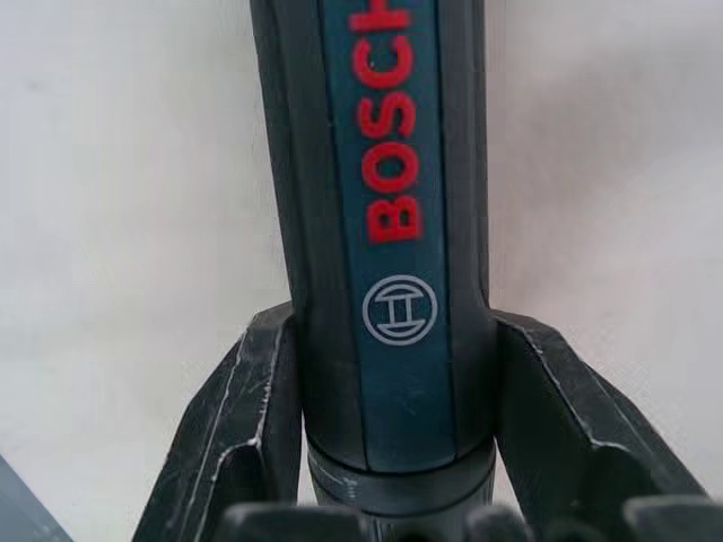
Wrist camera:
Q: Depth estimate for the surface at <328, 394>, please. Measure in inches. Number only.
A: 3.1
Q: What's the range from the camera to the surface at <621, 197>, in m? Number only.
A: 0.093
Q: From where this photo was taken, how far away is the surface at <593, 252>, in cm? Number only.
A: 9.9
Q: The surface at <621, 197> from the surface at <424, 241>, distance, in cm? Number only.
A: 5.4
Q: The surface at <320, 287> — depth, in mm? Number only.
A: 72
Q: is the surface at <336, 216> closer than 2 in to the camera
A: No
